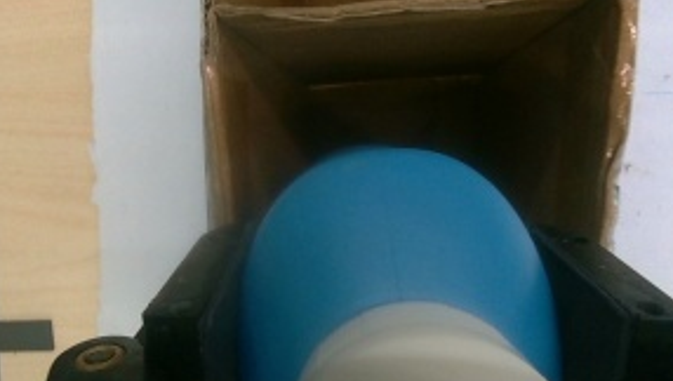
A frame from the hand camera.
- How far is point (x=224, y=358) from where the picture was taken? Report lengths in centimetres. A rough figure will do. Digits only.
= 8
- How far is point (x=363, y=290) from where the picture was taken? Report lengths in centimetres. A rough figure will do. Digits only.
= 8
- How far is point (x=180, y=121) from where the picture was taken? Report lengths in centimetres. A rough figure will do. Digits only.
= 31
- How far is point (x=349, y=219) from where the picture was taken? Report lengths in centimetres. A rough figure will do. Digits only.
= 9
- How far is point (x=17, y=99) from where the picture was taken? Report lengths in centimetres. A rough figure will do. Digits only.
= 33
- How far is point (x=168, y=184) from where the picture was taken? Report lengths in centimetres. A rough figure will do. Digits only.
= 31
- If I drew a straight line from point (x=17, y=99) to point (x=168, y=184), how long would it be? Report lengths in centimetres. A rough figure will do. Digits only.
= 12
